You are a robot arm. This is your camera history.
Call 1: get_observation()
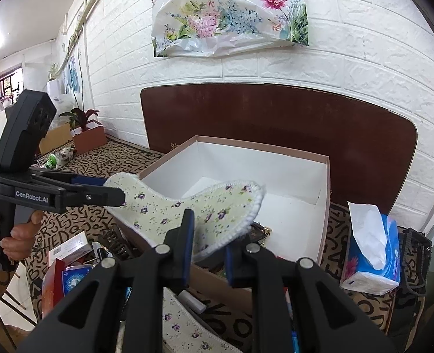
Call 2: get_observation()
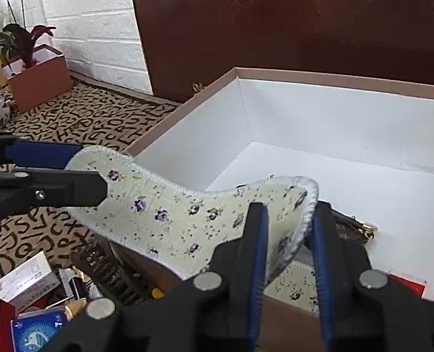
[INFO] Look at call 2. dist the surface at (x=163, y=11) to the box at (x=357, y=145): 451 millimeters
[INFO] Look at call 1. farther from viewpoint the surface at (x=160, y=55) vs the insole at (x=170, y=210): the surface at (x=160, y=55)
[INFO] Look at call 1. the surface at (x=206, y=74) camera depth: 436 millimeters
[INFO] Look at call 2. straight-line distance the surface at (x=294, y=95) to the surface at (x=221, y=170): 141 millimeters
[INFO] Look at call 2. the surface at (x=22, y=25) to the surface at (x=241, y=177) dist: 1352 millimeters
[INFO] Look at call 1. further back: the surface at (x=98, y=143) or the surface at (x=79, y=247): the surface at (x=98, y=143)
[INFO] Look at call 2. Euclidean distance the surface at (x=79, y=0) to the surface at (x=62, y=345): 1013 millimeters
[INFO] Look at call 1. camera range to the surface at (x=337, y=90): 278 millimeters
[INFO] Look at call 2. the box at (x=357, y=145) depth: 398 millimeters
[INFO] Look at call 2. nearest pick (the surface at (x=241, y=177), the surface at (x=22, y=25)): the surface at (x=241, y=177)
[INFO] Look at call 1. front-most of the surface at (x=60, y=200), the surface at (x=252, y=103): the surface at (x=60, y=200)
